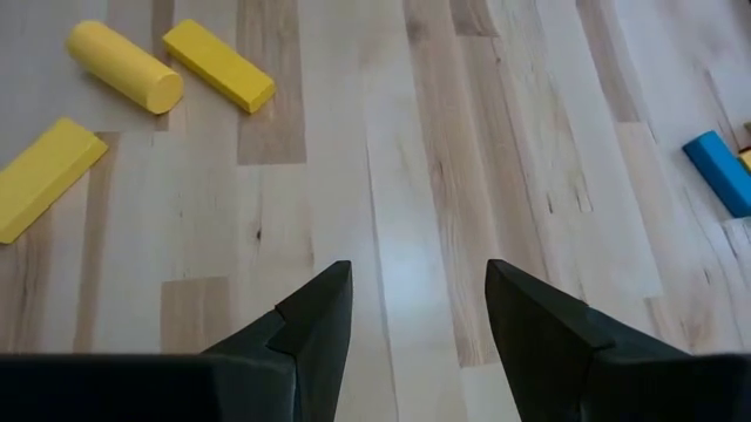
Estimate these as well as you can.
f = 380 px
If x increases rightward in the image, is the image x of the blue block seen at (719, 170) minus the image x of the yellow cylinder seen at (123, 68) negative or positive? positive
Using pixel coordinates with the origin at the top-left corner, does the yellow cylinder seen at (123, 68) have a smaller x value than the blue block seen at (719, 170)? yes
After rotating the image 180 degrees, would the yellow cylinder seen at (123, 68) be shown lower than the blue block seen at (719, 170)? yes
